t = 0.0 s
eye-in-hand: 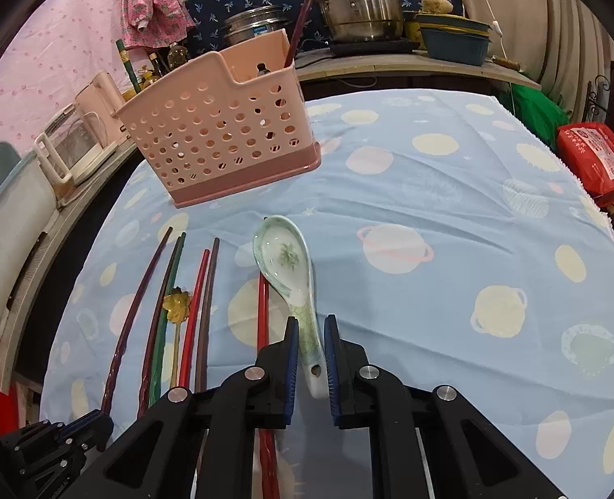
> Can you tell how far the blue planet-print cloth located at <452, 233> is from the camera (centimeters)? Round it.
15 centimetres.
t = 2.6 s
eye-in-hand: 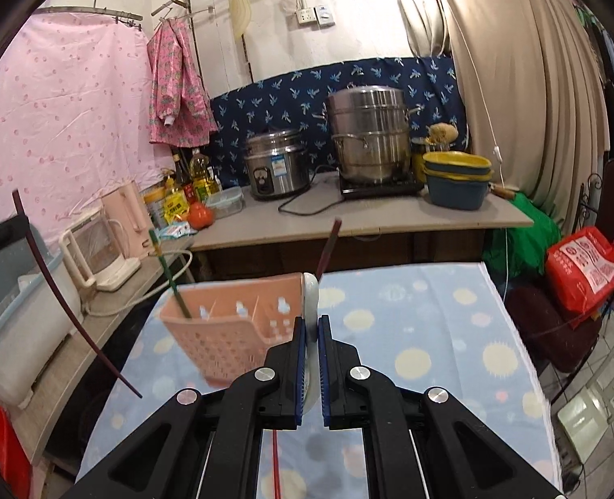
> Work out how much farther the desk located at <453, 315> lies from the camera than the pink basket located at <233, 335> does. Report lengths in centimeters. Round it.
10 centimetres.
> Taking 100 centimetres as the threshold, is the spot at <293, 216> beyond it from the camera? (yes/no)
No.
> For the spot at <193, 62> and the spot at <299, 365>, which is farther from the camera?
The spot at <193, 62>.
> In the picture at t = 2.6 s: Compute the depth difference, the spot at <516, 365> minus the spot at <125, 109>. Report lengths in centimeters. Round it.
-55 centimetres.
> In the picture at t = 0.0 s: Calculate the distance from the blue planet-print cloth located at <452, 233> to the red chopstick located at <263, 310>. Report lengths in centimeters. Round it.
14 centimetres.
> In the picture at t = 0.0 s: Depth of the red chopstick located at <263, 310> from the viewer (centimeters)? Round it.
15 centimetres.
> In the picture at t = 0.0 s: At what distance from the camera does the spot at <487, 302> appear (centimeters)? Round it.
12 centimetres.
